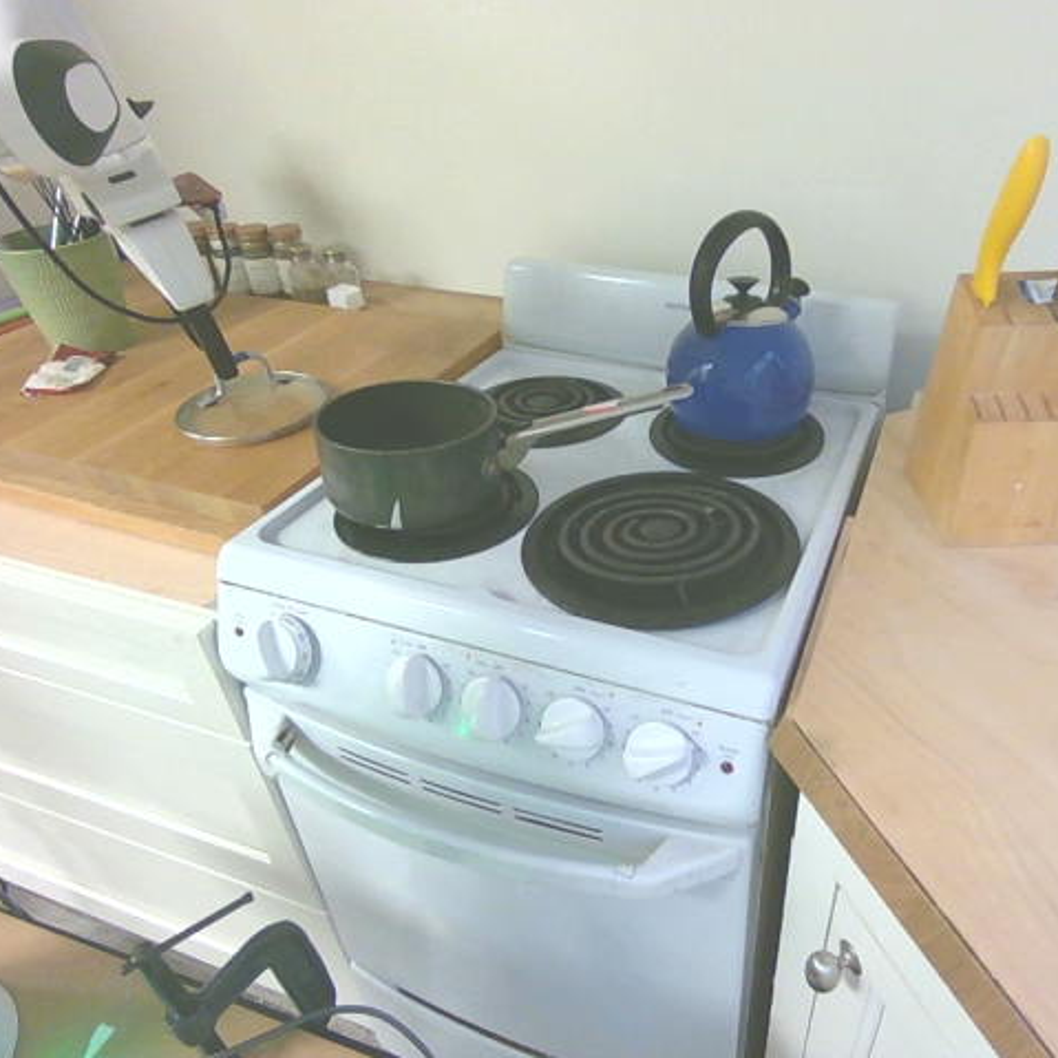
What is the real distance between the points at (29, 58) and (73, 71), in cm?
3.1
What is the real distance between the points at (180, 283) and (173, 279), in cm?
0.6
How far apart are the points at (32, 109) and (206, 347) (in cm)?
25.4
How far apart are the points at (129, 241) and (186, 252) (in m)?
0.04
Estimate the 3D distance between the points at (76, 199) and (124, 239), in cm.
6.5
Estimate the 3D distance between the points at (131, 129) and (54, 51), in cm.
10.7
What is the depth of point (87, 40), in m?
0.69
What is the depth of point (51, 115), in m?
0.62
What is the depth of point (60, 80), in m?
0.63
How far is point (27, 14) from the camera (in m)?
0.65
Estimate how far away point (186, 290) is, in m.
0.76
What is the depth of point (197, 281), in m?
0.76
